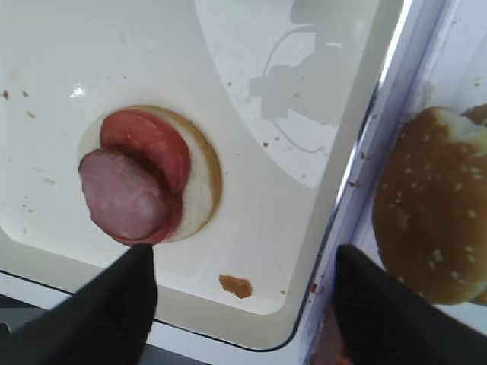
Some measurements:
the tray at <275, 77> offset from the fingertips along pointing direction = 112 millimetres.
finger-to-bun at <430, 203> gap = 75 millimetres.
the tray at <275, 77> left-right relation to gripper = Right.
the red tomato slice at <134, 129> gripper-relative location = Left: 63 millimetres; up: 18 millimetres; forward: 107 millimetres.
gripper line to the tray at <275, 77>, vertical (wrist cam) = Up: 46 millimetres.
